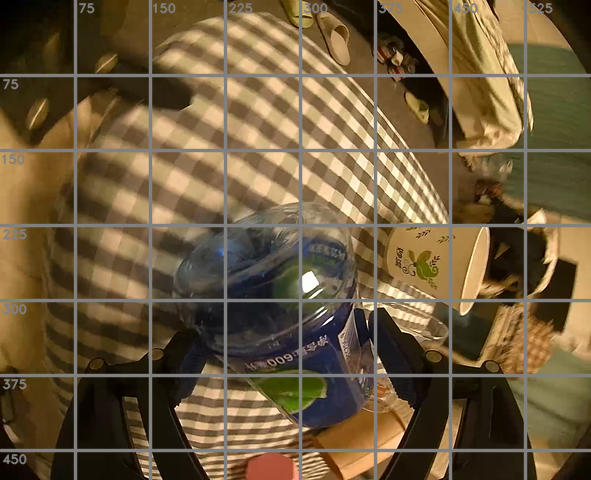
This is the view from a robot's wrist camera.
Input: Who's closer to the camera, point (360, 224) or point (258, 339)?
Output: point (258, 339)
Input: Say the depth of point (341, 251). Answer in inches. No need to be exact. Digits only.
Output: 3
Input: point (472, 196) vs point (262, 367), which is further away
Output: point (472, 196)
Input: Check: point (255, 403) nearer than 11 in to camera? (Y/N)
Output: Y
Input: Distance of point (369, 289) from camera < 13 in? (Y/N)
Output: Y
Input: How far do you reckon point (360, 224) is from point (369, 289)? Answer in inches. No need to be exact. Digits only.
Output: 2
